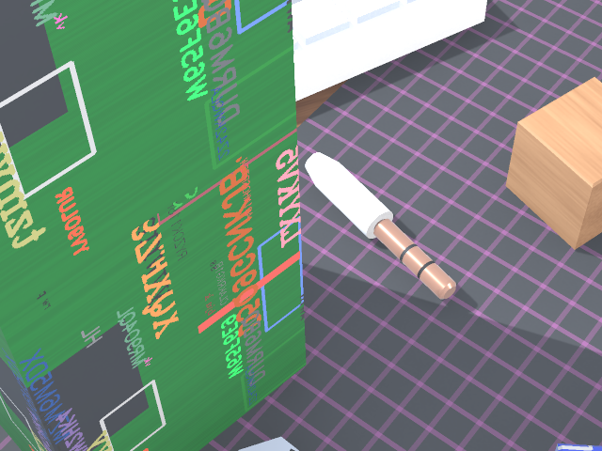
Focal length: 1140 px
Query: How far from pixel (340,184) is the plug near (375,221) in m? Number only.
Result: 0.016
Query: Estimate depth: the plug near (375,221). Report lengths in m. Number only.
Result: 0.326
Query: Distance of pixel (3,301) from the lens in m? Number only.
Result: 0.198
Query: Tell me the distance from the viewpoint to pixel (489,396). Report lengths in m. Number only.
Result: 0.300
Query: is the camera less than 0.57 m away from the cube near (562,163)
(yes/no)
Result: yes
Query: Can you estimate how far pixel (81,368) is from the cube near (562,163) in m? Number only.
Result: 0.149
